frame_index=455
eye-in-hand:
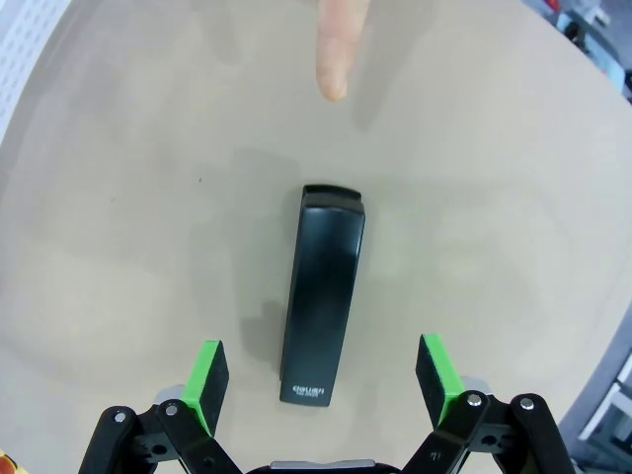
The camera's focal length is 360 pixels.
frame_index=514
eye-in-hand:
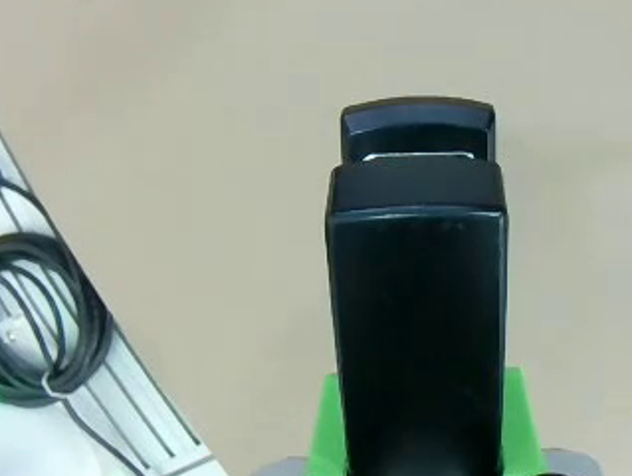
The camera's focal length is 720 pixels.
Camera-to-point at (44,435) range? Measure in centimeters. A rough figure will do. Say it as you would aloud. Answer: fifty-eight centimetres
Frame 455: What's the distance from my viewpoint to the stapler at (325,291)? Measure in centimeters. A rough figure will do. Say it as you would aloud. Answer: sixteen centimetres
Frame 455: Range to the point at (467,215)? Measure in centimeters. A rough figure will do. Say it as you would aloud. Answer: twenty centimetres
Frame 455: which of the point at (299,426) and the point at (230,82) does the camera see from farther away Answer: the point at (299,426)
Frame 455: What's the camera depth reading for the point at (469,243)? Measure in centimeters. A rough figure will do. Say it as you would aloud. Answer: twenty-one centimetres
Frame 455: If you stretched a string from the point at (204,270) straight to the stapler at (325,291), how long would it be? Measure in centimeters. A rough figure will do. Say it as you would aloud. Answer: nine centimetres
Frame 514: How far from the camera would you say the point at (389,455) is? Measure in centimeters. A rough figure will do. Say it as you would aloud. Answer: eleven centimetres
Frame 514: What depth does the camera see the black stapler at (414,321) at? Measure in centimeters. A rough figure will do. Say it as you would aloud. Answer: ten centimetres
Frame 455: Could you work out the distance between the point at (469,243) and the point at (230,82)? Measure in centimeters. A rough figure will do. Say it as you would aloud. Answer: seventeen centimetres
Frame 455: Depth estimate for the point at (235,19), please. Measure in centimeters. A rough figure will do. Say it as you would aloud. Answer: nineteen centimetres
